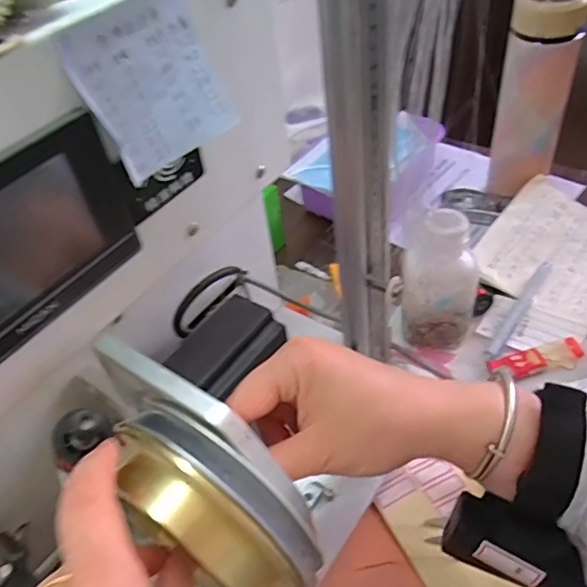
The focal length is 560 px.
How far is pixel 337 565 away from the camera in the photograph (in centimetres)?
40.4

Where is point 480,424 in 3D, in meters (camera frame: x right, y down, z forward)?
(0.094, 0.066, 0.281)

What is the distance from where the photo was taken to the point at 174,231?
342mm

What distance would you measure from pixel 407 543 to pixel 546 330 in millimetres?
241

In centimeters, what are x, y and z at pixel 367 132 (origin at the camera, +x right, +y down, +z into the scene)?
(4.1, -9.1, 31.5)

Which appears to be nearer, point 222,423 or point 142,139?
point 222,423

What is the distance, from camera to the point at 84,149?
0.267m

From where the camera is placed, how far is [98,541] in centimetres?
19.9

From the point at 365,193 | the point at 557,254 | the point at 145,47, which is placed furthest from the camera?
the point at 557,254

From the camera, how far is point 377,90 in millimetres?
305

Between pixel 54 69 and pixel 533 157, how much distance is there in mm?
476

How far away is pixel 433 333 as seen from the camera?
51.7 centimetres

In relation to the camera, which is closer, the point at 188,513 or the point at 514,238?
the point at 188,513

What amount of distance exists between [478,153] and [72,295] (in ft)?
1.864

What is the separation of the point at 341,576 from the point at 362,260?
22.4cm

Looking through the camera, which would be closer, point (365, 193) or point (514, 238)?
point (365, 193)

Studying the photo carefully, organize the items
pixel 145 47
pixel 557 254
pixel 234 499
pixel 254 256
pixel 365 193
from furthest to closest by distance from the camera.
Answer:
pixel 557 254 → pixel 254 256 → pixel 365 193 → pixel 145 47 → pixel 234 499

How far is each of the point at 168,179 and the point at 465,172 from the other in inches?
18.20

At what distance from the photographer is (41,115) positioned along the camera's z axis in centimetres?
24.7

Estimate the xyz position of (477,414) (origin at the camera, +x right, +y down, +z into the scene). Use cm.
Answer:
(9.3, 6.1, 28.3)

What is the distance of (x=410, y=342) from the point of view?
525 millimetres

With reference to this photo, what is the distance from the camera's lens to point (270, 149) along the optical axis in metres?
0.380

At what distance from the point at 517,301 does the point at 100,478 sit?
1.433ft
